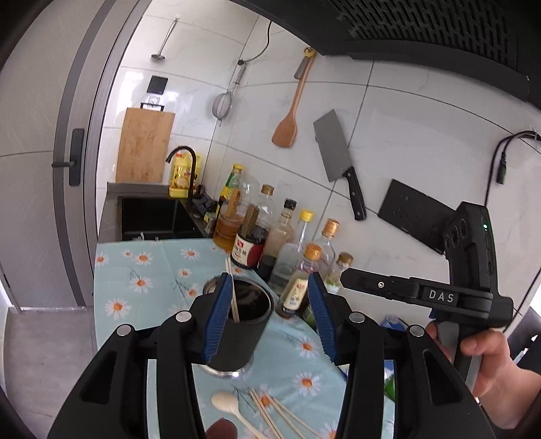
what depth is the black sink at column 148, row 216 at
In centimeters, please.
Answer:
91.4 centimeters
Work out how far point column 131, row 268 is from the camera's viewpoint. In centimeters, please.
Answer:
44.8 centimeters
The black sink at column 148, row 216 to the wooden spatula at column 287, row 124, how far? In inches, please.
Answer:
30.9 inches
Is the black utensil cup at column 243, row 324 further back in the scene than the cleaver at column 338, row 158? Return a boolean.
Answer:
false
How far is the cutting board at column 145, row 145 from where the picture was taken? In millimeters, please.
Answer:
804 millimeters
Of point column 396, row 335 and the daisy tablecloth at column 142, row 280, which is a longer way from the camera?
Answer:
the daisy tablecloth at column 142, row 280
